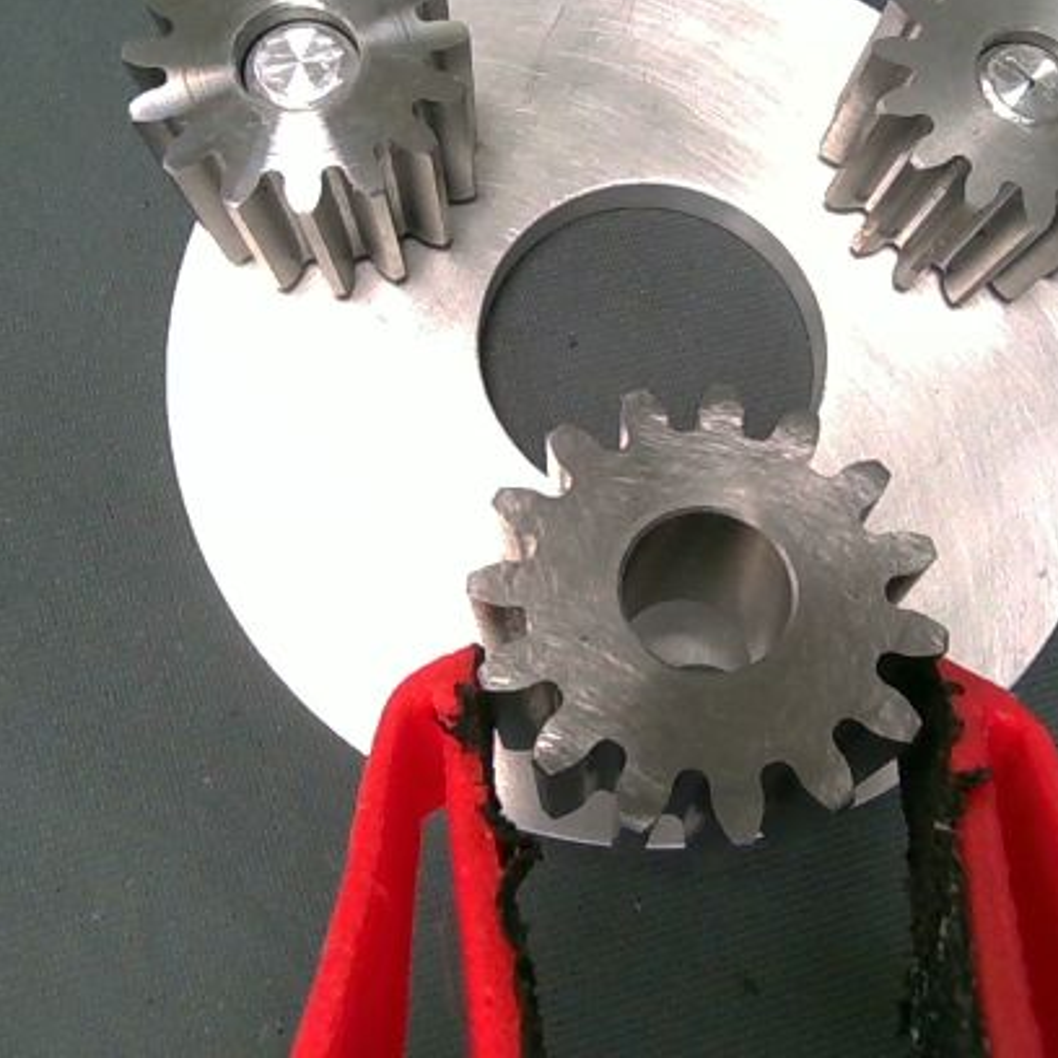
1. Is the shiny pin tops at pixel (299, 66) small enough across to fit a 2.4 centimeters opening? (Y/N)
Y.
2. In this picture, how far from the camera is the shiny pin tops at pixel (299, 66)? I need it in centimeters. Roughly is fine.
Roughly 14 centimeters.
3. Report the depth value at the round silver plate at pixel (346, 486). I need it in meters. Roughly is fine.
Roughly 0.15 meters.
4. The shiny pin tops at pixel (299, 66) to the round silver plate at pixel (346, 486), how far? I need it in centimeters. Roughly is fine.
Roughly 6 centimeters.
